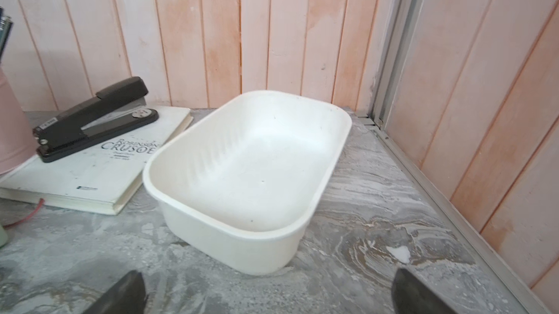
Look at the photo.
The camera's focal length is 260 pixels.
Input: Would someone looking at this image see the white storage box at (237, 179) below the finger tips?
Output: No.
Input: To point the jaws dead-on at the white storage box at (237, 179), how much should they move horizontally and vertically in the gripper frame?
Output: Move 4.7 cm left and 10.7 cm down.
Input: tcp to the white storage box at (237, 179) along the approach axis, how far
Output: Close to 21.8 cm.
